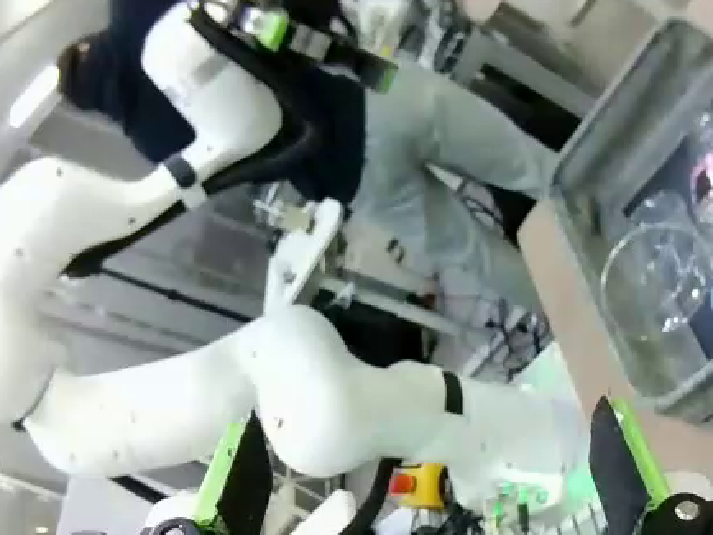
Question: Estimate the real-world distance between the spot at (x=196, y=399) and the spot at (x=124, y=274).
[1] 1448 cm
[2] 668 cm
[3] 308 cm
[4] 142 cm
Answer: [3] 308 cm

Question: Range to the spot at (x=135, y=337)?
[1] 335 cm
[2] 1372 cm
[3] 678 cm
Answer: [1] 335 cm

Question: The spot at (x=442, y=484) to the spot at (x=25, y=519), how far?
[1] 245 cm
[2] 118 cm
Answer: [1] 245 cm

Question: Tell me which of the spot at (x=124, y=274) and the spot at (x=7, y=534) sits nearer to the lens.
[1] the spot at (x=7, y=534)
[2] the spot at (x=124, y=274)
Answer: [1] the spot at (x=7, y=534)

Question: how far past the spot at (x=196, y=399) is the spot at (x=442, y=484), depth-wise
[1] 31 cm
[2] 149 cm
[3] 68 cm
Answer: [1] 31 cm

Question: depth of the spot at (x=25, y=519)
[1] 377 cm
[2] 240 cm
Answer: [2] 240 cm

